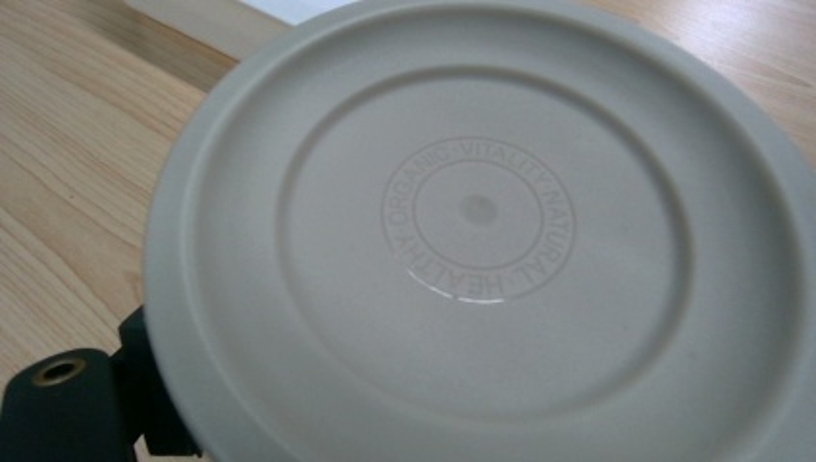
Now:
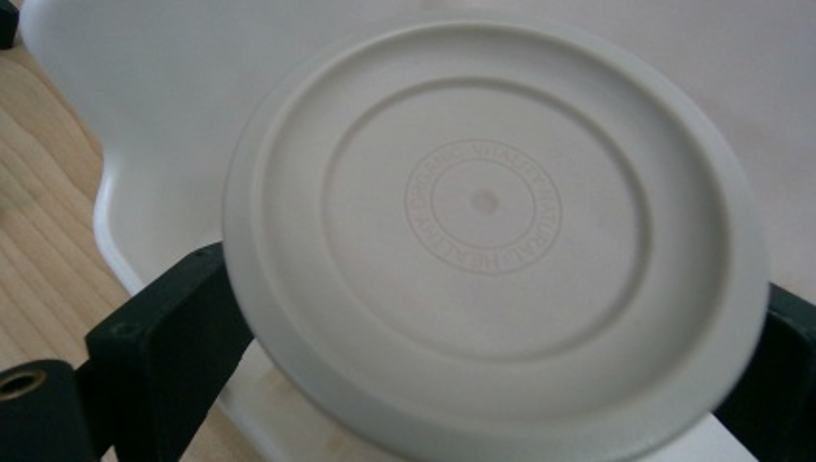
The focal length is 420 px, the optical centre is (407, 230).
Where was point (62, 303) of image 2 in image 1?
[43, 26]
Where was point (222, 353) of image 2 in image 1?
on the gripper
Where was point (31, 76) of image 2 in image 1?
out of view
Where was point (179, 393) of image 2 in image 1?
on the gripper
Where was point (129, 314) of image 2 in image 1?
on the gripper
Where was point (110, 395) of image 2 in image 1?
on the gripper
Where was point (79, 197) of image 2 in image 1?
out of view
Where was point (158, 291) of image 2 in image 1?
on the gripper
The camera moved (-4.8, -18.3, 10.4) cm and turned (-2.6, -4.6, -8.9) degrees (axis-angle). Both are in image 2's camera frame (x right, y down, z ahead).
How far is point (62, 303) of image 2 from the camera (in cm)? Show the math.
In image 1: (43, 26)
Lens distortion: small
Without the rotation = (43, 26) rotated by (2.6, 4.6, 8.9) degrees = (125, -35)
Shift in y = -35 - 303 = -338 px
Pixels from centre = -35 - 230 = -265 px
Depth = (focal length · move down - pixels from centre · move ahead) / shift = (420 · (-18.3) - (-265) · 10.4) / (-338) = (-7686 - (-2756)) / (-338) = -4930 / (-338) = 14.6 cm
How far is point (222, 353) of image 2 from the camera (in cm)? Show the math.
In image 1: it moves with the camera, so can't triangulate
Estimated depth ≈ 8.2 cm
